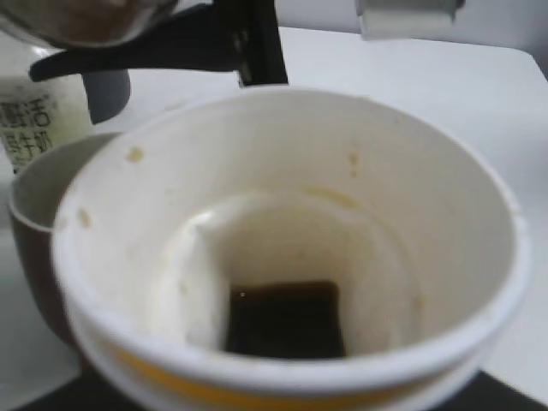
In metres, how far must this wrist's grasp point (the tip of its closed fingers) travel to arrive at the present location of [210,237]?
0.038

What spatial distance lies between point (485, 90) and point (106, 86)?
382 millimetres

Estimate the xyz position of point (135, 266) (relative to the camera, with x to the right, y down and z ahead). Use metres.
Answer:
(-0.026, 0.014, 0.078)

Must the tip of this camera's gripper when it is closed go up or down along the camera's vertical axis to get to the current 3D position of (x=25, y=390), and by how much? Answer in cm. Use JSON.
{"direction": "down", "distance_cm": 5.4}

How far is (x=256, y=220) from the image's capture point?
3.98 inches

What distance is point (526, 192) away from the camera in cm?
31.1

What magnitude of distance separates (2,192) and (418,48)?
0.487 meters

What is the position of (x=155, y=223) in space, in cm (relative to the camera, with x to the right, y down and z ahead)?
(-2.4, 0.7, 8.4)

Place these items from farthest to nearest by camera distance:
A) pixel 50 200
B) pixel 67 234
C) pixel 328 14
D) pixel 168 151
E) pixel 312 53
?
pixel 328 14
pixel 312 53
pixel 50 200
pixel 168 151
pixel 67 234

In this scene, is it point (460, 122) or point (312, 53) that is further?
point (312, 53)

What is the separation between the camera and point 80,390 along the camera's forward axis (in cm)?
6.6

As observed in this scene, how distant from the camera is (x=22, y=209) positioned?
0.177 meters

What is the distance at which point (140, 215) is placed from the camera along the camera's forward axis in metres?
0.080

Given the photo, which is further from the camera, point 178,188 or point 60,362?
point 60,362

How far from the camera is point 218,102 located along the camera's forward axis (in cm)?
8.6

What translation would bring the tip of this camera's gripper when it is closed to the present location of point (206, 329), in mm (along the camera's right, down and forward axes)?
(-18, -4, -23)

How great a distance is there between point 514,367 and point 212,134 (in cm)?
19.5

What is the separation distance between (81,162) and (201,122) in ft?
0.499

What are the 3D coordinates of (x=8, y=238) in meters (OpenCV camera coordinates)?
(-0.168, 0.030, 0.268)

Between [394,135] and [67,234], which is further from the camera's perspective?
[394,135]

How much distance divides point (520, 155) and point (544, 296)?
0.503 ft

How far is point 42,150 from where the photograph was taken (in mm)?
254

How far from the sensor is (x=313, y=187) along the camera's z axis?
0.099 meters

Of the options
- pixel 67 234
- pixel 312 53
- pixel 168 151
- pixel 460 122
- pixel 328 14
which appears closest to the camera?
pixel 67 234

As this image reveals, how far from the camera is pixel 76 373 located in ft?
0.652

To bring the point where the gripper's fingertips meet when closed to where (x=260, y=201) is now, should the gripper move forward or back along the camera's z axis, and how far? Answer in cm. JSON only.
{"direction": "back", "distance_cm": 2.0}

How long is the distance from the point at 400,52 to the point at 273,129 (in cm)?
49.7
